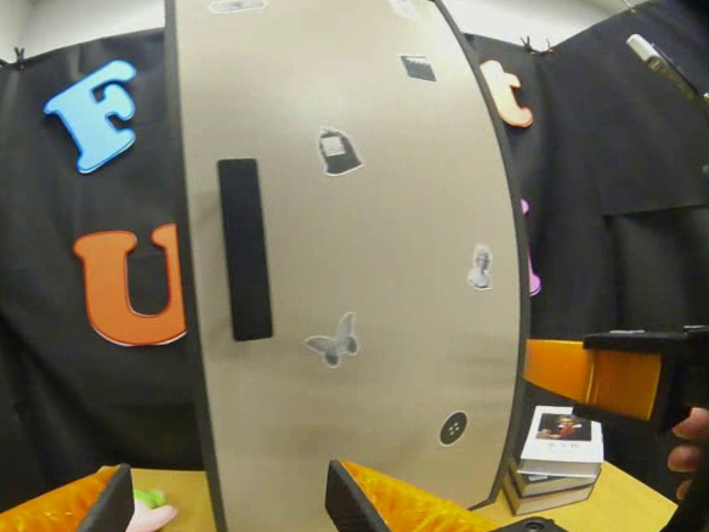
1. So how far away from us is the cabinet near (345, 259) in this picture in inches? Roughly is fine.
approximately 11 inches
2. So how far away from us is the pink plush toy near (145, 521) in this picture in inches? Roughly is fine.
approximately 15 inches
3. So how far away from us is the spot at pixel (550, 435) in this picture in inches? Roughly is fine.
approximately 20 inches
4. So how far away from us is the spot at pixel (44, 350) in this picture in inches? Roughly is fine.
approximately 26 inches
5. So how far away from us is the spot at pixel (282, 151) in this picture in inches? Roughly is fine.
approximately 11 inches
